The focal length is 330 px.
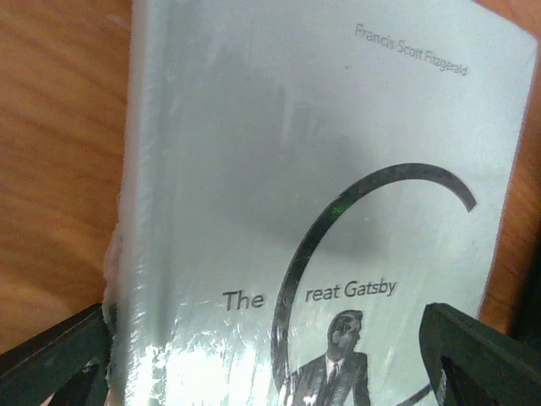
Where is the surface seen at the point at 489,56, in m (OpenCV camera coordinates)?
(0.091, -0.061, 0.134)

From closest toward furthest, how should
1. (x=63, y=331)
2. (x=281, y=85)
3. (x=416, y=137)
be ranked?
1. (x=63, y=331)
2. (x=281, y=85)
3. (x=416, y=137)

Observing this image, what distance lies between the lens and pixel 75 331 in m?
0.075

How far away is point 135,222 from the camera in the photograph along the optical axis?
8.4 cm

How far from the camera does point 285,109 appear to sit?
0.097m

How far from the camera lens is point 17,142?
7.6 centimetres

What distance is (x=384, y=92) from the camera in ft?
0.368

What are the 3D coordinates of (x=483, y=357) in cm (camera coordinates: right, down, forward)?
(4.4, 3.1, 6.6)

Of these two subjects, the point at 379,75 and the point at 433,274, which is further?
the point at 433,274

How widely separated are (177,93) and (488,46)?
0.128 m

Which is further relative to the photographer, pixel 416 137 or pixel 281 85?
pixel 416 137

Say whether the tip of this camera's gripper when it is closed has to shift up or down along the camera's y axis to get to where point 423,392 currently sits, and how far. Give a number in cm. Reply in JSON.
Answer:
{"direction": "down", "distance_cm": 5.4}

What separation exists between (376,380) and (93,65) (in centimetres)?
15.0

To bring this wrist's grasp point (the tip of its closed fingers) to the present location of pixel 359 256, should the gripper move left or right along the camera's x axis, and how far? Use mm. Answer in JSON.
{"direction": "right", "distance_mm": 33}

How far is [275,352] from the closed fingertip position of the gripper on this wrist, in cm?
2.1

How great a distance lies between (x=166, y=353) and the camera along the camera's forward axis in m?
0.093

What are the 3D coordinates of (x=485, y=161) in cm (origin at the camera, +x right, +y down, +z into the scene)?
(9.7, -1.9, 14.5)

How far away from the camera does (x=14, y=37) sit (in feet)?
0.236

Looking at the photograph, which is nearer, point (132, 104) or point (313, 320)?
point (132, 104)

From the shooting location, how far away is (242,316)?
0.335 ft

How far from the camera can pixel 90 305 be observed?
0.090 metres

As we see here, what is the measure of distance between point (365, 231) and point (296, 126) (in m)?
0.047

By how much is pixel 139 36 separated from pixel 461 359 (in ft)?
0.347

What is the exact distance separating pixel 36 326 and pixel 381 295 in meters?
0.114

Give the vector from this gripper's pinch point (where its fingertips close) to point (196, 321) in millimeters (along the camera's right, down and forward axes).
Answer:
(-21, -1, 0)

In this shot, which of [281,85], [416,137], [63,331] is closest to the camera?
[63,331]

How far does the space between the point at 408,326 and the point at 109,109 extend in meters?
0.138
